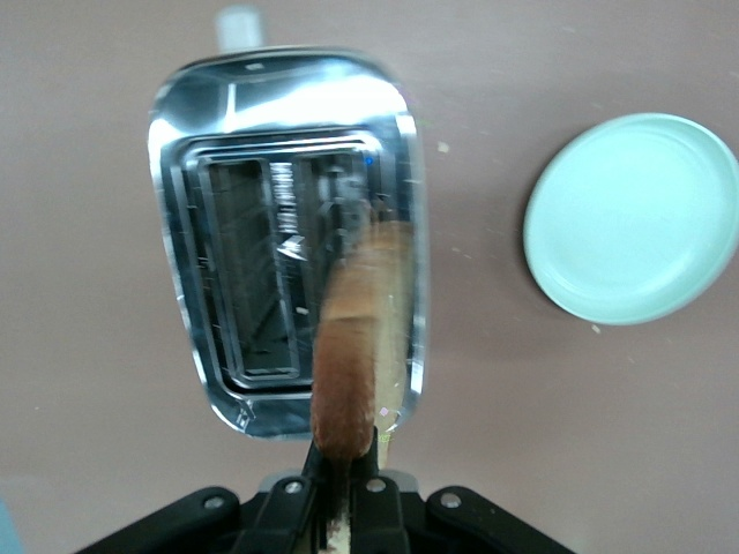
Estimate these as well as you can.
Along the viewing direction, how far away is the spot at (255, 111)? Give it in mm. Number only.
238

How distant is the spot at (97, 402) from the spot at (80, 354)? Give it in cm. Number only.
6

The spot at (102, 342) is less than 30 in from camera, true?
Yes.

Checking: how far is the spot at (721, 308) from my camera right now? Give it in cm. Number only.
47

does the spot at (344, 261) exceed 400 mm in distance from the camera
No.

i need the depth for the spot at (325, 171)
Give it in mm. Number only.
257

